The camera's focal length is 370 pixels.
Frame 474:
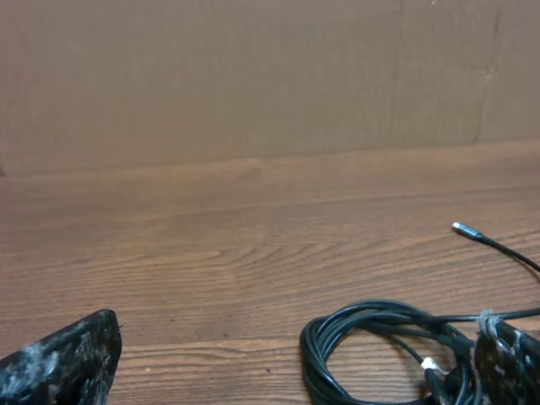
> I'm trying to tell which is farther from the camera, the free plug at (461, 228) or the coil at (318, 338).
free plug
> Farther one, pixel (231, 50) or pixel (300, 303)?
pixel (231, 50)
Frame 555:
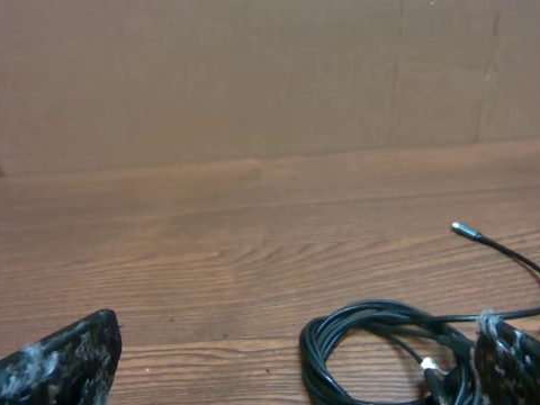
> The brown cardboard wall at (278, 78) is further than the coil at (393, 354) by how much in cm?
28.6
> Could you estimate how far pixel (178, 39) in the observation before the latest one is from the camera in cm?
53.5
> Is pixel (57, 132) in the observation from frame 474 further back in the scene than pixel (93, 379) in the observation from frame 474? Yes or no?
Yes
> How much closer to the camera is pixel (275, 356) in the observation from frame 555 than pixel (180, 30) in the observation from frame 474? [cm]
24.6
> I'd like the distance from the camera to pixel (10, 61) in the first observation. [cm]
56.3
